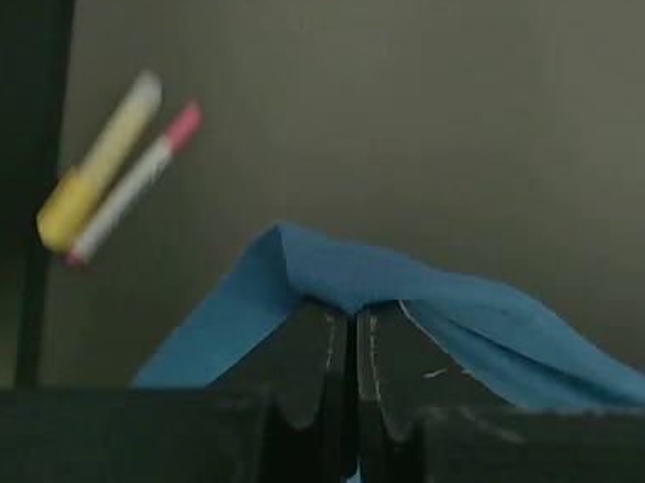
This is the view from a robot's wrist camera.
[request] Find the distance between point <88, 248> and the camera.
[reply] 41.6 centimetres
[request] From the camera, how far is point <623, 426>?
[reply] 3.3 centimetres
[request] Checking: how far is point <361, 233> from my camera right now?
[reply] 46.6 centimetres
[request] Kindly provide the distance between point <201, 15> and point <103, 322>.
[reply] 21.9 centimetres
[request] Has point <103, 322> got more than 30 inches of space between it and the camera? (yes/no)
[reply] no
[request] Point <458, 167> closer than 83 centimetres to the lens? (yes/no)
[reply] yes
